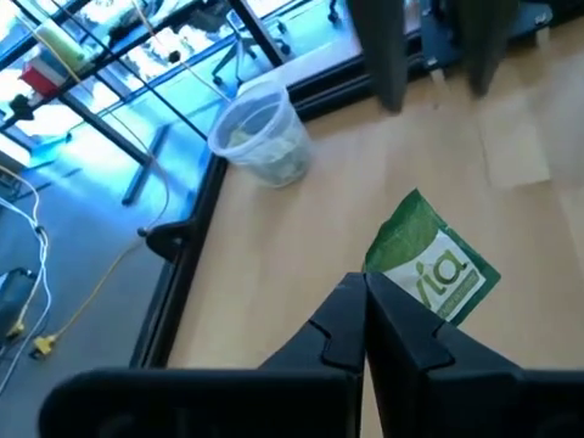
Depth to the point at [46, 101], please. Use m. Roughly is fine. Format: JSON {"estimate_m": 2.0}
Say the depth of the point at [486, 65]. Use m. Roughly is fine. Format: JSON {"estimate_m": 0.1}
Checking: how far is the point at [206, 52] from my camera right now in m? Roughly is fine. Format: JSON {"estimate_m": 3.0}
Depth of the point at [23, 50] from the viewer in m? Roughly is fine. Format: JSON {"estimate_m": 3.1}
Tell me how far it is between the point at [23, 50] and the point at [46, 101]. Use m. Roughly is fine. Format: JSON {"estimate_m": 1.5}
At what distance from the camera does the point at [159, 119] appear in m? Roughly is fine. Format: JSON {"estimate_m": 3.2}
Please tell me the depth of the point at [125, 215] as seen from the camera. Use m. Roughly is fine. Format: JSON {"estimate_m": 2.6}
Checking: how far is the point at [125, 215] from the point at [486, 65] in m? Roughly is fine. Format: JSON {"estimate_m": 2.7}
